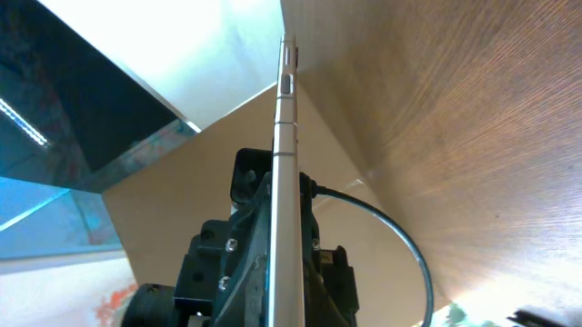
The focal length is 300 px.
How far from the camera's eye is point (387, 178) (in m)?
0.68

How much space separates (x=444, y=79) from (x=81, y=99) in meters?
1.19

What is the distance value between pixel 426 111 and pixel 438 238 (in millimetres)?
324

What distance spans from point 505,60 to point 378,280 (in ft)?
2.35

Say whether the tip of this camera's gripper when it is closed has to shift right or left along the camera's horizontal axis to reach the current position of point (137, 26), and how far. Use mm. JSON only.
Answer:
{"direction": "left", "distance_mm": 278}

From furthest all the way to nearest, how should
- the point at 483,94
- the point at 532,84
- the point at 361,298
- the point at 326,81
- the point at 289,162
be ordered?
the point at 361,298
the point at 326,81
the point at 483,94
the point at 532,84
the point at 289,162

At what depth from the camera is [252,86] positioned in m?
0.92

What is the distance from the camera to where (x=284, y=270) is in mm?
71

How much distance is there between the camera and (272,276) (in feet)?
0.23

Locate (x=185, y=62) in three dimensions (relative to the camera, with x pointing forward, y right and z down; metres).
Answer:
(0.681, -0.237, -0.233)

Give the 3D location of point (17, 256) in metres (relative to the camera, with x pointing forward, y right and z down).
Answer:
(1.149, -1.063, 0.370)

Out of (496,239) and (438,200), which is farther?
(438,200)

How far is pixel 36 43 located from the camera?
3.468ft

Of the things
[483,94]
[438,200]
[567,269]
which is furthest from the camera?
[438,200]

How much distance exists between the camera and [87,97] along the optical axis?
3.480 feet

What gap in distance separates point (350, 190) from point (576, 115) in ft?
2.23

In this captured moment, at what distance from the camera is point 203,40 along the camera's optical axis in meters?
0.65

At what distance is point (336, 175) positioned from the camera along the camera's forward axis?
2.941ft

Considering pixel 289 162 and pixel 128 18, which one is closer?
pixel 289 162

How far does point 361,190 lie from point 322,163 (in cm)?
14.1

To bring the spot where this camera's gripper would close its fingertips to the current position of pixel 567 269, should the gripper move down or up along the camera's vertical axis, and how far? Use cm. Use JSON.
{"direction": "down", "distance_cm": 7.7}

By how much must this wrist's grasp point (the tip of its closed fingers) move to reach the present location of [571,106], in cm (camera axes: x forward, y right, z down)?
(11.7, 20.5, -7.5)

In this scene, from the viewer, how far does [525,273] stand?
1.243ft

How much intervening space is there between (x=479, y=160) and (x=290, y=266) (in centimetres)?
34.8

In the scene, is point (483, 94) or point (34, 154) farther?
point (34, 154)

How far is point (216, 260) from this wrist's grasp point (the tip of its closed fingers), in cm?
9.6

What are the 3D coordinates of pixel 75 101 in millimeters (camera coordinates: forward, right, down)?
(1063, -776, -223)
